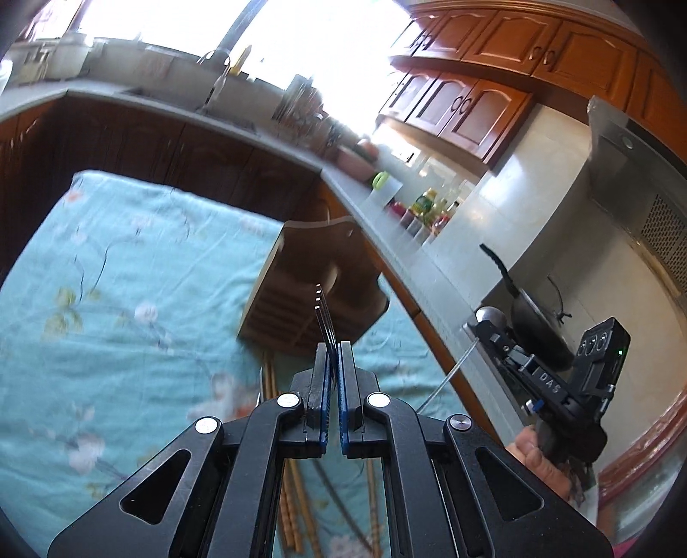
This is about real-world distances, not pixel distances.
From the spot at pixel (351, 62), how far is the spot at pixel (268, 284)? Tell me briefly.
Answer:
Around 1978 millimeters, point to point.
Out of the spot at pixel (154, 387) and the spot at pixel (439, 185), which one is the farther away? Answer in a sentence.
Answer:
I'd go with the spot at pixel (439, 185).
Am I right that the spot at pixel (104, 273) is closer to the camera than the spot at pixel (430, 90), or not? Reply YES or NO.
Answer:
YES
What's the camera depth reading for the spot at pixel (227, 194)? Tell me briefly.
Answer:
Somewhere near 1164 millimeters.
